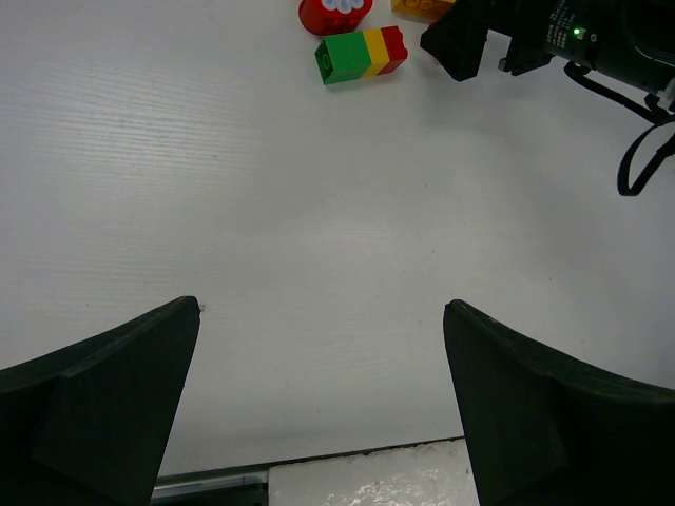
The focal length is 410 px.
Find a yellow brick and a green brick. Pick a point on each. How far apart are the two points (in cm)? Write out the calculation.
Yellow brick: pixel (373, 37), depth ≈ 37.1 cm
Green brick: pixel (343, 57), depth ≈ 36.1 cm
Offset in the image plane ≈ 3.7 cm
Depth offset = 37.1 − 36.1 = 1.0 cm
Total distance = √(offset in the image plane² + depth offset²) = √(3.7² + 1.0²) = 3.8 cm
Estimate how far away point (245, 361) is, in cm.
35.6
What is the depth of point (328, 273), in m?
0.384
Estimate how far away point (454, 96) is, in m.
0.436
